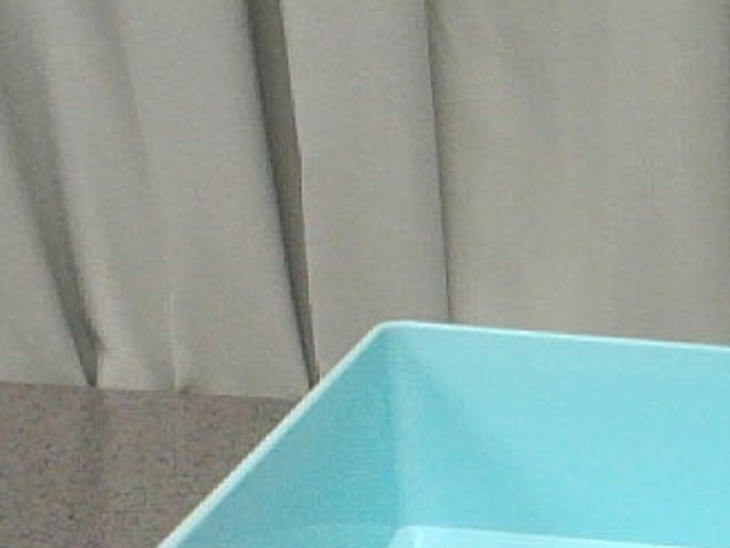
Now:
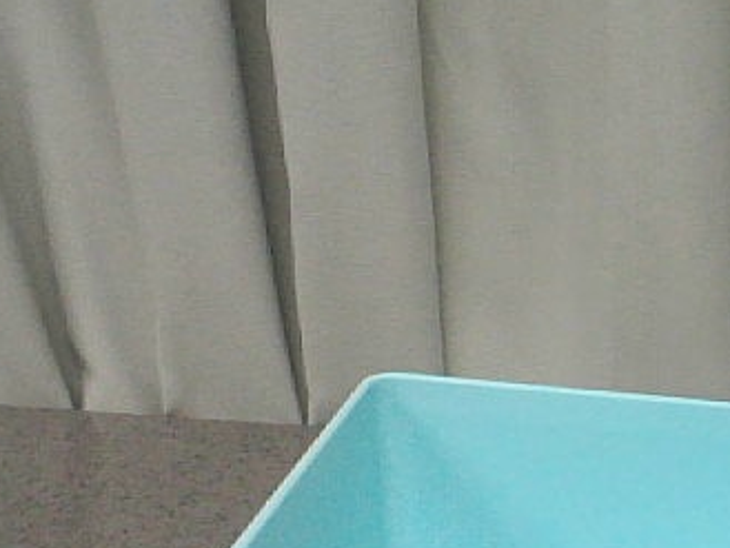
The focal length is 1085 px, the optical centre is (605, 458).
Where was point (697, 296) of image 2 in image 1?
[697, 267]
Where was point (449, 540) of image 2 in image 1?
[458, 489]
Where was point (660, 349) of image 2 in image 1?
[661, 321]
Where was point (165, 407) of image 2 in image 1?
[178, 382]
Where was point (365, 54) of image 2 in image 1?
[374, 31]
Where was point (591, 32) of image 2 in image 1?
[592, 10]
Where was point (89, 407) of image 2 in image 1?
[104, 384]
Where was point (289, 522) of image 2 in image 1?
[307, 441]
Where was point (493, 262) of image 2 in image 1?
[498, 238]
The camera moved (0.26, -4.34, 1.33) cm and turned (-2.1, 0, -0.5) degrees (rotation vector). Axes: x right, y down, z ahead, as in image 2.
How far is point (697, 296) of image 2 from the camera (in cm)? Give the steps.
Match in image 1: (697, 267)
Lens distortion: small
With the camera's turn undone = (697, 267) rotated by (2.1, 0, 0.5) degrees = (700, 227)
Shift in y = 227 − 296 = -69 px
Pixels from centre = 227 − 458 = -231 px
Depth = (focal length × move down − pixels from centre × move ahead) ÷ shift = (1085 × (-4.34) − (-231) × 1.33) ÷ (-69) = (-4708.9 − (-307.23)) ÷ (-69) = -4401.67 ÷ (-69) = 63.8 cm
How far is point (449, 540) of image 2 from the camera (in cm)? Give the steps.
Match in image 1: (458, 489)
Lens distortion: small
With the camera's turn undone = (458, 489) rotated by (2.1, 0, 0.5) degrees = (458, 448)
Shift in y = 448 − 540 = -92 px
Pixels from centre = 448 − 458 = -10 px
Depth = (focal length × move down − pixels from centre × move ahead) ÷ shift = (1085 × (-4.34) − (-10) × 1.33) ÷ (-92) = (-4708.9 − (-13.3)) ÷ (-92) = -4695.6 ÷ (-92) = 51.0 cm
